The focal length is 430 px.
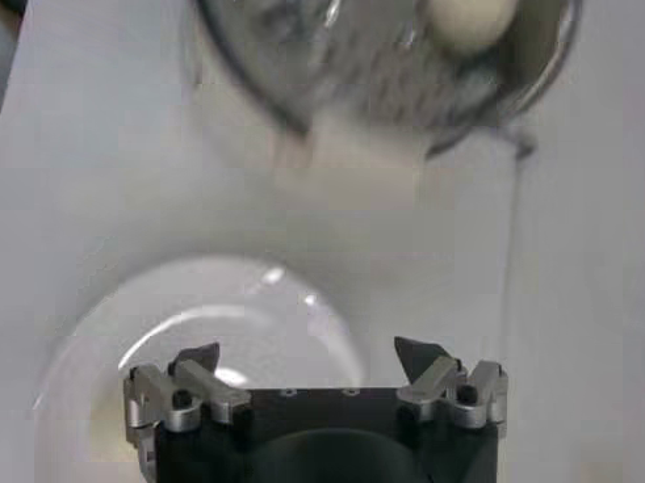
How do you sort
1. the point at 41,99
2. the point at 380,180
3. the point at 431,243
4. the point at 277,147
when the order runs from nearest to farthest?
the point at 380,180 → the point at 277,147 → the point at 41,99 → the point at 431,243

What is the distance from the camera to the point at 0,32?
81.6cm

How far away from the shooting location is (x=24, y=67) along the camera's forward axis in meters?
0.380

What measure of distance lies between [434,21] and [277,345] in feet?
1.085

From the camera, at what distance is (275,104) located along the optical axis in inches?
11.70

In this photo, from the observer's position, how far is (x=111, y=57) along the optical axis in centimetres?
41.0

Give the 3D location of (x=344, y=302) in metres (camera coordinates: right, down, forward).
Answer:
(0.024, 0.068, 0.484)

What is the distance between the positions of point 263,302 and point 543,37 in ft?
1.101

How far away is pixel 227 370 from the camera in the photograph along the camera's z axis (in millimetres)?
420

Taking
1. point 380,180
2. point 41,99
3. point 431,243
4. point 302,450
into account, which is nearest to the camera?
point 302,450

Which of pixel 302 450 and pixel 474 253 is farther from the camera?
pixel 474 253

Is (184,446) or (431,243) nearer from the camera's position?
(184,446)

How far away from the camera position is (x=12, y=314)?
358 millimetres

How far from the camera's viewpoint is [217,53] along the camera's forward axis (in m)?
0.295

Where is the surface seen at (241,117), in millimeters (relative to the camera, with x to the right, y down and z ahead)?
(-66, -100, 348)

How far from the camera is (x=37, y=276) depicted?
369 mm

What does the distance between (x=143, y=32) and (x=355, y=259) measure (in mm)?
324

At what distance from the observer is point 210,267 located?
40.6cm

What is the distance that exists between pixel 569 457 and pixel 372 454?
17.24 inches

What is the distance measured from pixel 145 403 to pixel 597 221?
49.9 cm

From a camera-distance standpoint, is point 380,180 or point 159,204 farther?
point 159,204

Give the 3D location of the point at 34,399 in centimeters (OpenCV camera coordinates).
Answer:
(-25.4, 14.0, 35.9)

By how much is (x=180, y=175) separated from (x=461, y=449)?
0.367 m
